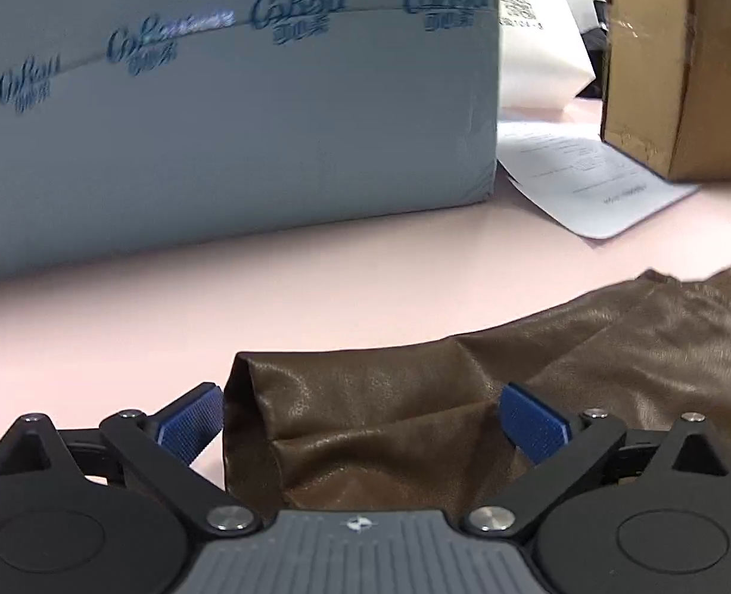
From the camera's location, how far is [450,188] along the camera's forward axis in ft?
0.996

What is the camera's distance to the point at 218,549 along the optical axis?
54 mm

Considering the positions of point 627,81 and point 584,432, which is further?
point 627,81

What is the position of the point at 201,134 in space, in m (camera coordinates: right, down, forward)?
(-0.101, -0.099, 0.248)

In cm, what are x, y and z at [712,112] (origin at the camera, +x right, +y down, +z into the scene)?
(32.9, -17.1, 29.8)

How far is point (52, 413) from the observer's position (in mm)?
181

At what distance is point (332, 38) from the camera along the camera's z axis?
0.746ft

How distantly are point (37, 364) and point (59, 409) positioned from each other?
0.155 feet

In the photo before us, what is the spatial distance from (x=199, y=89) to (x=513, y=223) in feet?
0.736

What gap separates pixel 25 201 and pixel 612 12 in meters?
0.564

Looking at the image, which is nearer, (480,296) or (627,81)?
(480,296)

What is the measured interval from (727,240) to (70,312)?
48.4 cm

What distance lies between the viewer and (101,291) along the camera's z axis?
264mm

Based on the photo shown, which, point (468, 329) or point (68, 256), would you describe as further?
point (68, 256)

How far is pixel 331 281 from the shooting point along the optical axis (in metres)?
0.257

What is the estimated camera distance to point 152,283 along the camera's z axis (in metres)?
0.266

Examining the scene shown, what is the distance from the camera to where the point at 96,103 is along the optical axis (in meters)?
0.220
